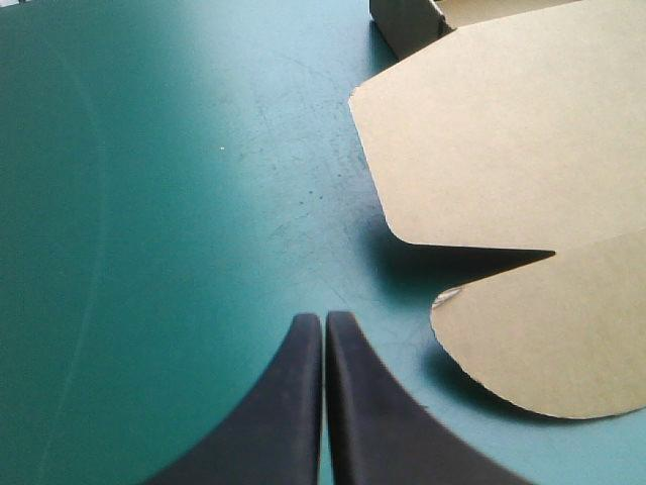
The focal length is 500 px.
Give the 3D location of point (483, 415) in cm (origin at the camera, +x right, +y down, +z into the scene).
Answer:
(9.8, 11.8, 30.0)

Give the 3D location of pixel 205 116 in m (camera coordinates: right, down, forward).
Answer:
(-0.109, -0.097, 0.481)

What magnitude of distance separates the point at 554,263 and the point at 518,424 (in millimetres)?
100

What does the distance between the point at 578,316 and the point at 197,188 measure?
0.300 metres

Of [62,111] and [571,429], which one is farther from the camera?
[62,111]

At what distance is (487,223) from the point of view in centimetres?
31.8

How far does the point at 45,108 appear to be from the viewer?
1.674ft

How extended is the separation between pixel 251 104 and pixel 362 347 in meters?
0.417

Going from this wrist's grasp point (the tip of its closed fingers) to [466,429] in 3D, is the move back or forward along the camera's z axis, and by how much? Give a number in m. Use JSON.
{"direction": "forward", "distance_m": 0.177}

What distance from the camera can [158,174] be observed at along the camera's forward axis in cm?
44.1

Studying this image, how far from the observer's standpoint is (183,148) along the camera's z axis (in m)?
0.458

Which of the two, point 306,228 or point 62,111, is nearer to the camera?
point 306,228

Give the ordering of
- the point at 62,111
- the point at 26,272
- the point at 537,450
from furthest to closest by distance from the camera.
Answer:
1. the point at 62,111
2. the point at 26,272
3. the point at 537,450

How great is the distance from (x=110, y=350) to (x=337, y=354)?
0.970 feet

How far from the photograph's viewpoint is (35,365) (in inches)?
13.44

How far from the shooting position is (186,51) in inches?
21.52

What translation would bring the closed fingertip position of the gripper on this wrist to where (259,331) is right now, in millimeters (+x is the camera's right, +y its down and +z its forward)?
(-42, 47, 223)

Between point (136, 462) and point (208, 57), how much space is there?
0.396 metres

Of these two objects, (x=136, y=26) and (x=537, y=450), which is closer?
(x=537, y=450)

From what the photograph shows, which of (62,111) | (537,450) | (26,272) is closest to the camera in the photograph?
(537,450)

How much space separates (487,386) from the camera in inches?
11.70

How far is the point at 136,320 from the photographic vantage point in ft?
1.168

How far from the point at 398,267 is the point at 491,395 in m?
0.104

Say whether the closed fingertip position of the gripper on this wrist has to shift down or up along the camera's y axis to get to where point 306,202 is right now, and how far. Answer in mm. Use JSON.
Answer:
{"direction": "up", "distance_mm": 44}

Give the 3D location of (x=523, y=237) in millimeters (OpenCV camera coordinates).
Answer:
(128, 13, 314)

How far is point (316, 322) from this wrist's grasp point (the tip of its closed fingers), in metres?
0.012

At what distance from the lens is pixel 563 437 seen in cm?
29.0
